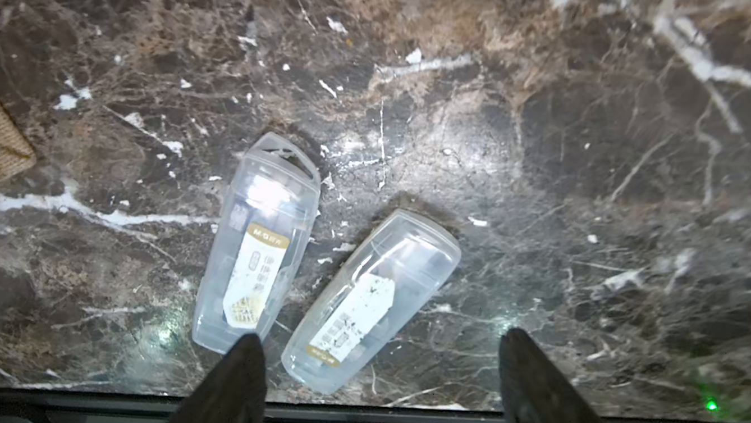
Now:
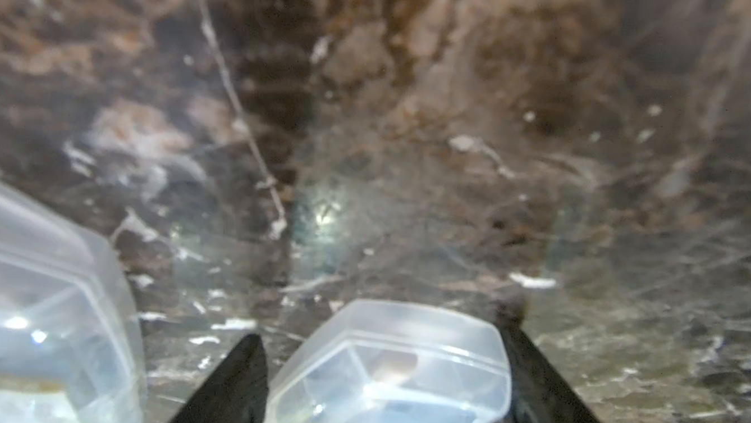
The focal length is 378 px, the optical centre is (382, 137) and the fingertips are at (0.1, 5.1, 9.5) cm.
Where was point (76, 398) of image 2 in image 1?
[287, 254]
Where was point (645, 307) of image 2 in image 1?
[527, 242]
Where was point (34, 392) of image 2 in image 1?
[276, 247]
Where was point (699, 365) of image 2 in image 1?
[570, 295]
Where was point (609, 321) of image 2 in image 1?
[515, 253]
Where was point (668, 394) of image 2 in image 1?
[565, 327]
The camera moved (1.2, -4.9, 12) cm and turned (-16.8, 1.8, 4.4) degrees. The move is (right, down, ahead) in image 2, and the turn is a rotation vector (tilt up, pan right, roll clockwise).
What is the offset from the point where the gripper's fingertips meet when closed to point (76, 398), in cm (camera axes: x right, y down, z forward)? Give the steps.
Same point in image 1: (287, 254)
Lens distortion: small
With the camera's turn undone = (287, 254) rotated by (16.8, -1.8, -4.4) degrees = (284, 147)
Disparity in y = 147 - 398 = -251 px
Pixels from centre = 147 - 137 = 10 px
Depth = (focal length · move down - pixels from centre · move ahead) / disparity = (378 · (-4.9) - 10 · 12) / (-251) = (-1852.2 - 120) / (-251) = -1972.2 / (-251) = 7.9 cm
Right of the camera ≈ -6.4 cm
Down from the camera ≈ 5.1 cm
Offset = (right, down, depth) - fingertips = (-6.4, 5.1, 7.9) - (0.1, 5.1, 9.5) = (-6.5, 0.0, -1.6) cm
Would closing now pinch that exact spot? no
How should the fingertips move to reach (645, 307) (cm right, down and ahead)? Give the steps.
Same point in image 1: (527, 242)
Lens distortion: small
With the camera's turn undone = (527, 242) rotated by (16.8, -1.8, -4.4) degrees = (512, 118)
Disparity in y = 118 - 307 = -189 px
Pixels from centre = 118 - 137 = -19 px
Depth = (focal length · move down - pixels from centre · move ahead) / disparity = (378 · (-4.9) - (-19) · 12) / (-189) = (-1852.2 - (-228)) / (-189) = -1624.2 / (-189) = 8.6 cm
Right of the camera ≈ 6.0 cm
Down from the camera ≈ 3.6 cm
Offset = (right, down, depth) - fingertips = (6.0, 3.6, 8.6) - (0.1, 5.1, 9.5) = (5.9, -1.5, -0.9) cm
Would closing now pinch that exact spot? no
